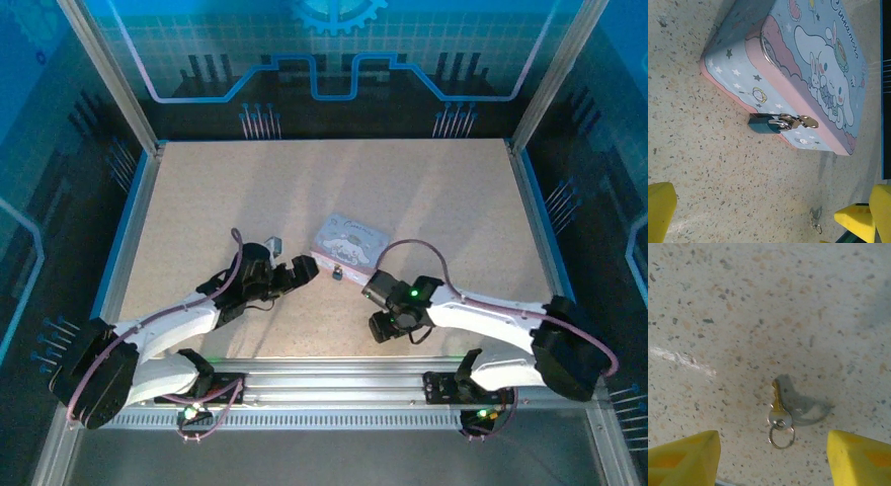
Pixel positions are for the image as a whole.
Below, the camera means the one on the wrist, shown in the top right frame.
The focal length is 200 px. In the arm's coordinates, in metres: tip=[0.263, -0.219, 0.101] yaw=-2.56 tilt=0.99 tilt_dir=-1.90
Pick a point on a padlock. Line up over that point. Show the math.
Padlock: at (761, 124)
Where the gripper would land: (682, 169)
Gap right in the image ≈ 0.066 m
Gap up in the image ≈ 0.037 m
Image right, in the arm's axes = (cos(yaw), sin(yaw)) = (cos(-2.56), sin(-2.56)) = (-0.836, -0.549)
Image up, in the arm's axes = (-sin(yaw), cos(yaw)) = (0.549, -0.836)
Move = gap right × image right + gap up × image up = 0.066 × (-0.836, -0.549) + 0.037 × (0.549, -0.836) = (-0.035, -0.067) m
Target = tip + move = (0.263, -0.219) + (-0.035, -0.067) = (0.228, -0.286) m
Distance to move = √((-0.035)² + (-0.067)²) = 0.076 m
Lined up before moving (within 0.02 m)? 0.076 ≥ 0.02, so no
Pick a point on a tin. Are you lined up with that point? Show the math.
Tin: at (810, 65)
Where the gripper would land: (682, 169)
Gap right in the image ≈ 0.059 m
Gap up in the image ≈ 0.080 m
Image right, in the arm's axes = (cos(yaw), sin(yaw)) = (cos(-2.56), sin(-2.56)) = (-0.836, -0.549)
Image up, in the arm's axes = (-sin(yaw), cos(yaw)) = (0.549, -0.836)
Move = gap right × image right + gap up × image up = 0.059 × (-0.836, -0.549) + 0.080 × (0.549, -0.836) = (-0.005, -0.099) m
Target = tip + move = (0.263, -0.219) + (-0.005, -0.099) = (0.258, -0.318) m
Distance to move = √((-0.005)² + (-0.099)²) = 0.099 m
Lined up (within 0.02 m)? 0.099 ≥ 0.02, so no
